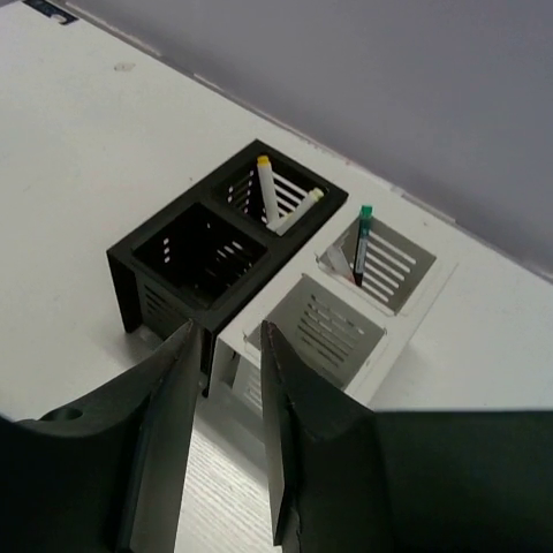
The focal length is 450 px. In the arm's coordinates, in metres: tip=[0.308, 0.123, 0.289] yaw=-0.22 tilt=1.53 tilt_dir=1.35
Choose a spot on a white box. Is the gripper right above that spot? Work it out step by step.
White box: at (341, 334)
Spot straight below the gripper: (202, 502)
Error right in the picture: about 0.102 m
Error up in the picture: about 0.111 m
Picture right, in the arm's axes = (cos(yaw), sin(yaw)) = (cos(-0.22), sin(-0.22)) = (0.976, -0.218)
Picture up, in the arm's axes = (-sin(yaw), cos(yaw)) = (0.218, 0.976)
Move = error right * picture right + error up * picture up = 0.102 * (0.976, -0.218) + 0.111 * (0.218, 0.976) = (0.124, 0.086) m
Goal = tip + move = (0.308, 0.123) + (0.124, 0.086) = (0.432, 0.209) m
Distance to move = sqrt(0.124^2 + 0.086^2) = 0.151 m
Lined up (within 0.02 m)? 0.151 >= 0.02, so no
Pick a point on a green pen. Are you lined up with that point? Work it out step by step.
Green pen: at (363, 242)
Spot straight below the gripper: (202, 502)
Error right in the picture: about 0.123 m
Error up in the picture: about 0.188 m
Picture right, in the arm's axes = (cos(yaw), sin(yaw)) = (cos(-0.22), sin(-0.22)) = (0.976, -0.218)
Picture up, in the arm's axes = (-sin(yaw), cos(yaw)) = (0.218, 0.976)
Move = error right * picture right + error up * picture up = 0.123 * (0.976, -0.218) + 0.188 * (0.218, 0.976) = (0.161, 0.157) m
Goal = tip + move = (0.308, 0.123) + (0.161, 0.157) = (0.469, 0.280) m
Distance to move = sqrt(0.161^2 + 0.157^2) = 0.225 m
Lined up (within 0.02 m)? 0.225 >= 0.02, so no
